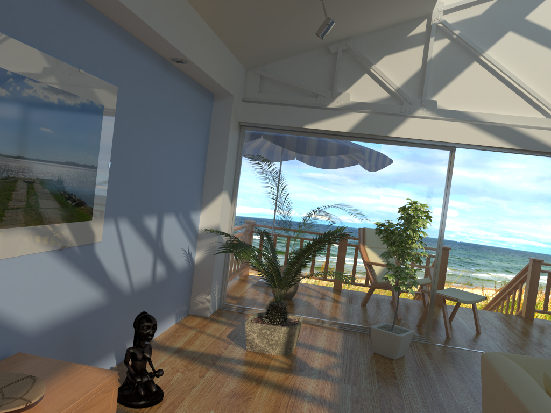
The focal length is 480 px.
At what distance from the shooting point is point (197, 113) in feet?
14.1

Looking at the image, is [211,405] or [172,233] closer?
[211,405]

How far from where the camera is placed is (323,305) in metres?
4.98

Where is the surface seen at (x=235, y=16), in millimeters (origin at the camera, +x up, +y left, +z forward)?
(1462, 308, 3668)

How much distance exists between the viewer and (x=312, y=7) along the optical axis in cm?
385

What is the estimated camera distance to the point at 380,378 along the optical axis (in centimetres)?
368

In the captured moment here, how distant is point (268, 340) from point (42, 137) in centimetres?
240

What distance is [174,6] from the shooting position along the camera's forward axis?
3.04 m

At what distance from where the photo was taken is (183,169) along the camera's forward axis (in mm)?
4123

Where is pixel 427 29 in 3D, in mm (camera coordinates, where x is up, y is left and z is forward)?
(1754, -1508, 4735)

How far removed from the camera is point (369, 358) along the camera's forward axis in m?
4.09

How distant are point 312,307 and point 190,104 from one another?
2.41 meters

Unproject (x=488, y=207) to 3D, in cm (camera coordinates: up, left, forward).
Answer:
(-2, -484, 1083)

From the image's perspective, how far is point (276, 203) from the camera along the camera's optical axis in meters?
5.04

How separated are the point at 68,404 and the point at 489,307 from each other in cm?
799

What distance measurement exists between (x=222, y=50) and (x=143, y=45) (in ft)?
3.70

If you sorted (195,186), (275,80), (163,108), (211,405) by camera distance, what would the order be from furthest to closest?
(275,80)
(195,186)
(163,108)
(211,405)

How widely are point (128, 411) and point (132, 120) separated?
177 cm

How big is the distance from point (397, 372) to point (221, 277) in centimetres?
207

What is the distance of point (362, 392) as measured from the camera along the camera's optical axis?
11.1ft

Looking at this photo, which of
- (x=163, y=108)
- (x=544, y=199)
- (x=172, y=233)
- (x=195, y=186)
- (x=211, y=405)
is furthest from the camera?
(x=544, y=199)

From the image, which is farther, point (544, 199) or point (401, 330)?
point (544, 199)

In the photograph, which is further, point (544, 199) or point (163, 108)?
point (544, 199)
